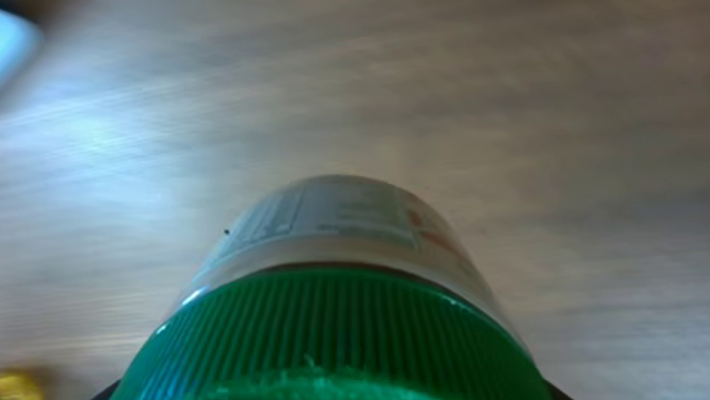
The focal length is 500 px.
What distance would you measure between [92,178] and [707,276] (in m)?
0.33

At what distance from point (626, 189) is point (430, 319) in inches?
8.29

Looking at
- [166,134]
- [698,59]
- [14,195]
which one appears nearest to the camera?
[698,59]

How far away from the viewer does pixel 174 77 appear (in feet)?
0.88

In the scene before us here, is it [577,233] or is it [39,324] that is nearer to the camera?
[577,233]

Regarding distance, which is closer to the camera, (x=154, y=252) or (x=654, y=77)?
(x=654, y=77)

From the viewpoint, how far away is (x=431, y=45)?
24.3 cm

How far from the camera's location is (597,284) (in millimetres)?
247

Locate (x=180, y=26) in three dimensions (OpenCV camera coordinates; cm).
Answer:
(-9.3, -9.2, 26.3)

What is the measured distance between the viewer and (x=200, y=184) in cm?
27.5

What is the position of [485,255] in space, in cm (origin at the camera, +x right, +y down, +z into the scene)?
(6.6, 2.8, 25.4)

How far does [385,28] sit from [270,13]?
0.06m

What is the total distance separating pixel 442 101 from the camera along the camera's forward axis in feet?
0.81

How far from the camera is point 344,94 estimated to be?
0.832 ft

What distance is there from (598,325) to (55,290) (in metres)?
0.31

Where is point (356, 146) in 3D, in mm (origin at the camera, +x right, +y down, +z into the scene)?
(0, -27, 257)

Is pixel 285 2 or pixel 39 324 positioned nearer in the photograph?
pixel 285 2

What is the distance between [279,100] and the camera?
10.22 inches

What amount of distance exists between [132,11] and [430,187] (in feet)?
0.61

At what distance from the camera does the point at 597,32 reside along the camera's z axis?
230 mm

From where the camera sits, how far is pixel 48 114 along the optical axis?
284mm

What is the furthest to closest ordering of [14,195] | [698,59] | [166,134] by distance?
1. [14,195]
2. [166,134]
3. [698,59]

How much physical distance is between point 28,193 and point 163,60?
12.4 centimetres
